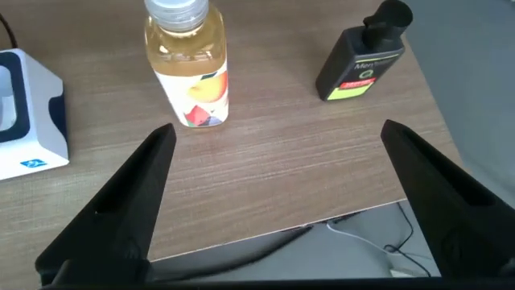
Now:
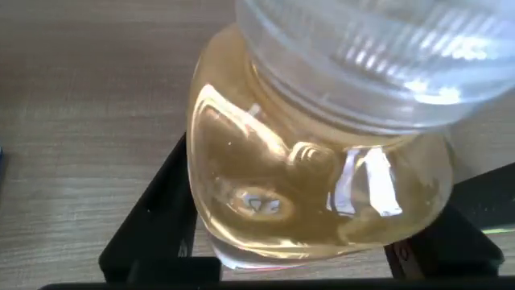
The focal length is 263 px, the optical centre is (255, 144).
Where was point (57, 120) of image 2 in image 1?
[85, 63]
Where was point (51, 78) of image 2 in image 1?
[74, 38]
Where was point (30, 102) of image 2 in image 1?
[66, 54]
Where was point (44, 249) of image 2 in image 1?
[98, 128]
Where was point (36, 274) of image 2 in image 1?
[98, 139]
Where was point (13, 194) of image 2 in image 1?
[74, 104]
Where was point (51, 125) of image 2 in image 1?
[82, 66]
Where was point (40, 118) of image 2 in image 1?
[75, 63]
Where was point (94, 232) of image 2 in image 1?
[121, 118]
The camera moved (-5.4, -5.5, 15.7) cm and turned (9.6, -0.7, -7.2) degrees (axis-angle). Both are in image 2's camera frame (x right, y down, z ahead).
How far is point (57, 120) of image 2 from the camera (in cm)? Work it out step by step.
Same point in image 1: (85, 63)
Lens distortion: small
With the camera's turn undone = (85, 63) rotated by (-9.6, 0.7, 7.2) degrees = (105, 90)
Parallax in x = 105 − 57 = 48 px
Pixels from centre = 105 − 255 = -150 px
Depth = (focal length × move right − pixels from centre × move ahead) / parallax = (263 × (-5.4) − (-150) × 15.7) / 48 = (-1420.2 − (-2355)) / 48 = 934.8 / 48 = 19.5 cm
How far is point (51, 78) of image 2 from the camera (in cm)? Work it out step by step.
Same point in image 1: (74, 38)
Lens distortion: small
With the camera's turn undone = (74, 38) rotated by (-9.6, 0.7, 7.2) degrees = (100, 67)
Parallax in x = 100 − 51 = 49 px
Pixels from centre = 100 − 255 = -155 px
Depth = (focal length × move right − pixels from centre × move ahead) / parallax = (263 × (-5.4) − (-155) × 15.7) / 49 = (-1420.2 − (-2433.5)) / 49 = 1013.3 / 49 = 20.7 cm
